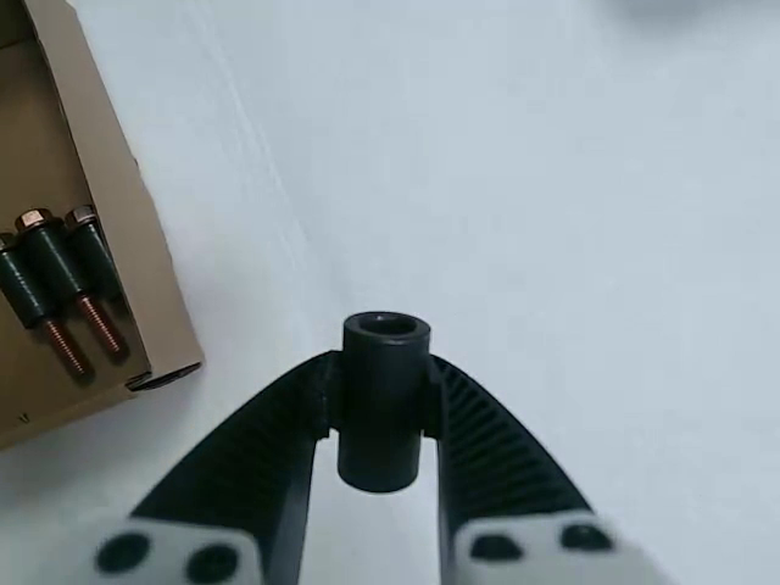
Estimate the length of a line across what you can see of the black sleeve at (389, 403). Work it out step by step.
Actual size ~ 4.4 cm
Edges: (385, 492), (394, 312)
Size in pixels = sqrt((394 - 385)**2 + (492 - 312)**2) = 180 px
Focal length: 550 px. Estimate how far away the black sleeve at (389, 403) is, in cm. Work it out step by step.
Distance = focal length * actual size / size in pixels = 550 * 4.4 / 180 = 13.4 cm
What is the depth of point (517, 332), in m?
0.249
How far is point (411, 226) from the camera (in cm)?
25.1
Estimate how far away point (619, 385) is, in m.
0.247
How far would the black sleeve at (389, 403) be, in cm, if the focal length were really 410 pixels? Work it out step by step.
Distance = focal length * actual size / size in pixels = 410 * 4.4 / 180 = 10.0 cm
